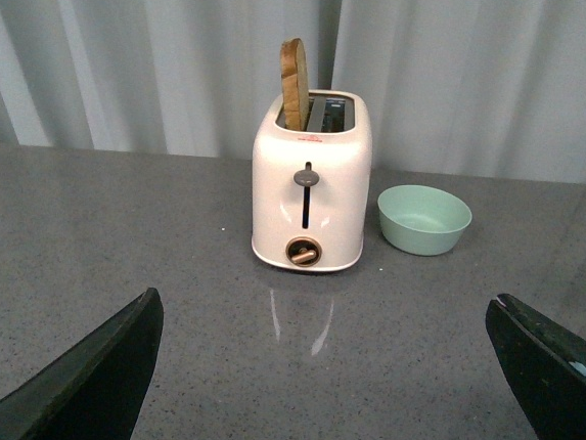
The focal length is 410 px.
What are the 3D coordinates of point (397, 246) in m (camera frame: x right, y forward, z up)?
(0.133, 0.524, -0.033)

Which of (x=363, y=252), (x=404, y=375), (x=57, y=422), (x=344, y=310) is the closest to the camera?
(x=57, y=422)

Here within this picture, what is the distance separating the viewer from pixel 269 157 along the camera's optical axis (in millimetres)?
406

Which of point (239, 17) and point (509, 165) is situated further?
point (509, 165)

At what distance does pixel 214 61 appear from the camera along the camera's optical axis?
0.686 meters

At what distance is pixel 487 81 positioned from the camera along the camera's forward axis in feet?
2.123

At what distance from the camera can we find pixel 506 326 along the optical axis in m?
0.093

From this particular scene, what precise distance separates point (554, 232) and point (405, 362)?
35.2 cm

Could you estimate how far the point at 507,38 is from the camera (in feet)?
2.001

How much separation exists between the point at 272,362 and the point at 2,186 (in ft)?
1.891

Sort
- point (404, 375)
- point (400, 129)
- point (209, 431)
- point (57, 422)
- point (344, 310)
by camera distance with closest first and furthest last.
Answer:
point (57, 422), point (209, 431), point (404, 375), point (344, 310), point (400, 129)

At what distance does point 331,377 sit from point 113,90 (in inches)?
24.73

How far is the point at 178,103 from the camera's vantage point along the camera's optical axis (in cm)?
71.7

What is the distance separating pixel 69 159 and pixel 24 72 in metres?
0.166

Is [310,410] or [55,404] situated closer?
[55,404]

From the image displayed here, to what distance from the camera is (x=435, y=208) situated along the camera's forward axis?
0.586 metres

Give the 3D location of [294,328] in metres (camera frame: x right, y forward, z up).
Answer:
(0.001, 0.411, -0.110)

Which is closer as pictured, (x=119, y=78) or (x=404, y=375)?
(x=404, y=375)

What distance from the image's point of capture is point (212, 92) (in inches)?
27.91

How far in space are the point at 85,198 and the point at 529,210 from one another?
0.692 m

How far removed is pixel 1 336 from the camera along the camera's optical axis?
39.2 cm

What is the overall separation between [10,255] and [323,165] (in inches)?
16.20

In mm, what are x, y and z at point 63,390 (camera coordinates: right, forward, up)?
(-37, 65, -28)
